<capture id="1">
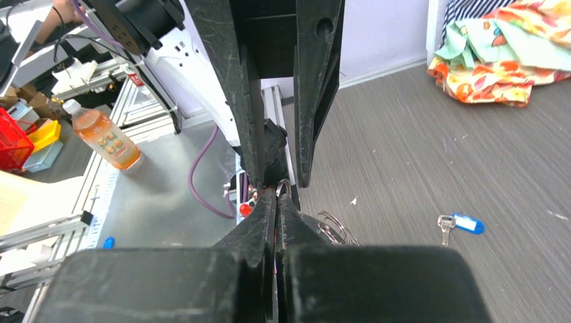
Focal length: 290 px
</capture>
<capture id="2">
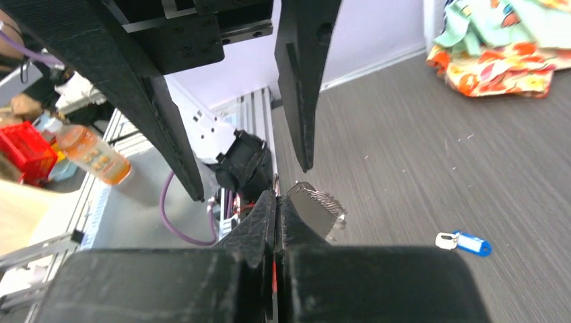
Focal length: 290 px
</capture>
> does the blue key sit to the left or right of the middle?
right
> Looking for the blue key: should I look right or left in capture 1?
right
